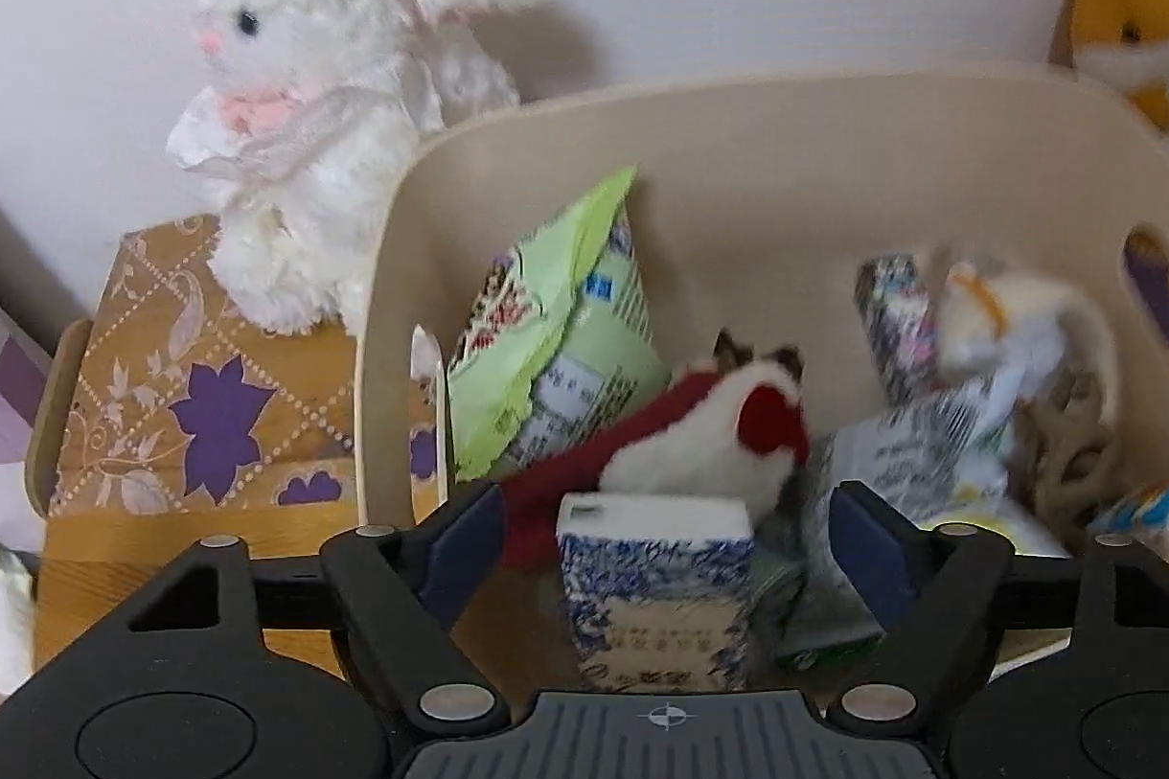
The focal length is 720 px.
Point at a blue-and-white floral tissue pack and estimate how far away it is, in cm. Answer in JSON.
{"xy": [657, 572], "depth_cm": 16.8}
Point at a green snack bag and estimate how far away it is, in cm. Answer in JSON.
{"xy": [556, 355], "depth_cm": 21.7}
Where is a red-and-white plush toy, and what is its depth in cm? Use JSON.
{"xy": [726, 429], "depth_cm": 20.4}
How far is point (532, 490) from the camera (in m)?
0.196
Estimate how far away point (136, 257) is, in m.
0.373
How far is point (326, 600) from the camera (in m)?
0.083
